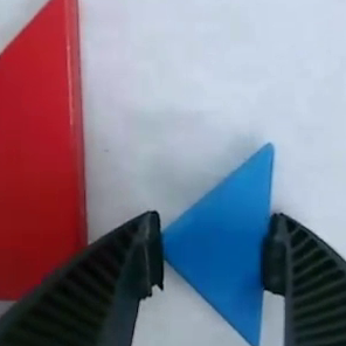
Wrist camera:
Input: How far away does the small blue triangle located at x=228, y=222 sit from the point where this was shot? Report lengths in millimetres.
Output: 115 mm.
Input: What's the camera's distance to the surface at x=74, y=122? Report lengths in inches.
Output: Maybe 4.5 in.
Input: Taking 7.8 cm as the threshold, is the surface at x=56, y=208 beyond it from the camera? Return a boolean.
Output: true
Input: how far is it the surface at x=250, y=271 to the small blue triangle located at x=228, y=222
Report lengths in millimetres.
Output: Roughly 12 mm.
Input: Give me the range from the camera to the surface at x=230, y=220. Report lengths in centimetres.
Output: It's 11.5 cm away.
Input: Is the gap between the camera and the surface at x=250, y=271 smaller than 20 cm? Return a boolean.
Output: true
